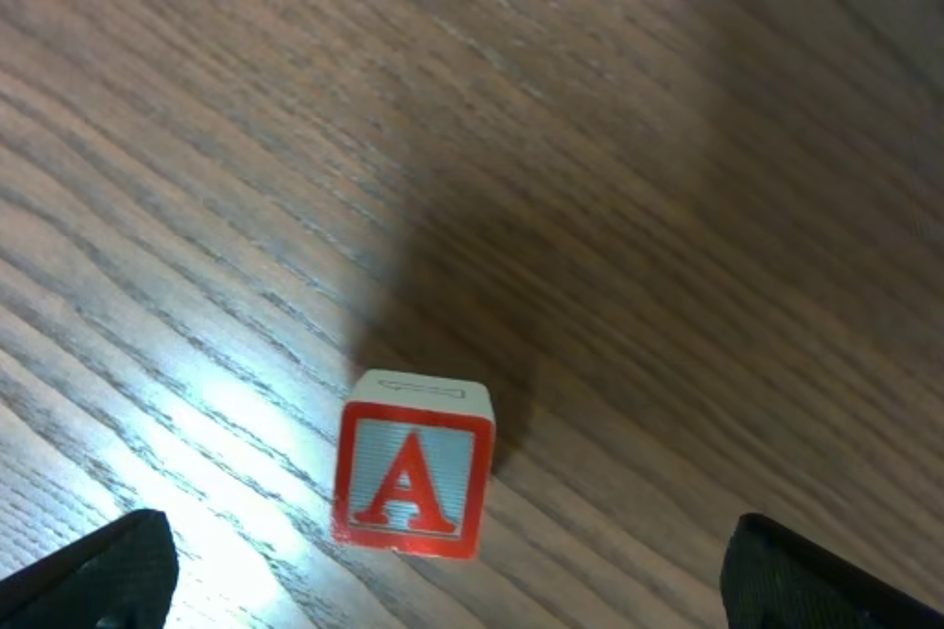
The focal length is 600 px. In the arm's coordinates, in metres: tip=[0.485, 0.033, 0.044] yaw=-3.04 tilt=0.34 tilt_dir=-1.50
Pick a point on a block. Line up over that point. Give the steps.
Block: at (415, 421)
Spot straight below the gripper: (436, 494)
Offset right in the picture ~ -0.004 m
Offset up in the picture ~ 0.013 m
Picture right, in the arm's axes = (cos(yaw), sin(yaw)) = (cos(-3.04), sin(-3.04)) = (-0.995, -0.101)
Picture up, in the arm's axes = (-sin(yaw), cos(yaw)) = (0.101, -0.995)
Move = offset right * picture right + offset up * picture up = -0.004 * (-0.995, -0.101) + 0.013 * (0.101, -0.995) = (0.005, -0.013) m
Target = tip + move = (0.485, 0.033) + (0.005, -0.013) = (0.490, 0.020) m
Length of the move = sqrt(0.005**2 + (-0.013)**2) = 0.014 m
Lined up already (within 0.02 m)? 0.014 < 0.02, so yes
